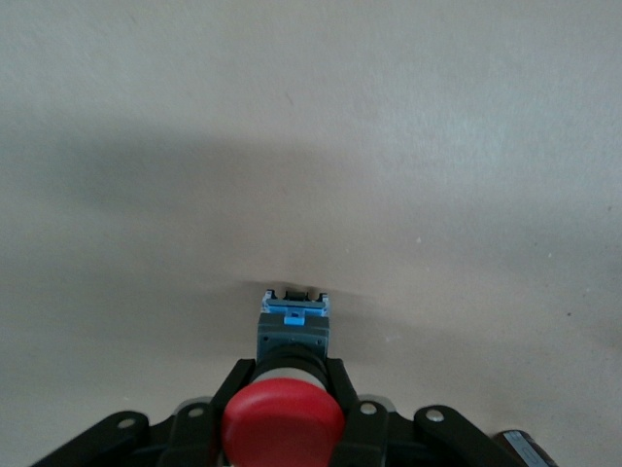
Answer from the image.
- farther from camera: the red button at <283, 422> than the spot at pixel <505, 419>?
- no
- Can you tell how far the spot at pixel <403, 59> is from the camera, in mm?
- 164 mm
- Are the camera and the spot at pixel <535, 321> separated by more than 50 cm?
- no
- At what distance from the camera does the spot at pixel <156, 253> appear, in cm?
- 18.5 cm
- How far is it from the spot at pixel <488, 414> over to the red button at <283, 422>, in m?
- 0.155 m
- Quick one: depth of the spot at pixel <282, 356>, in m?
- 0.139 m
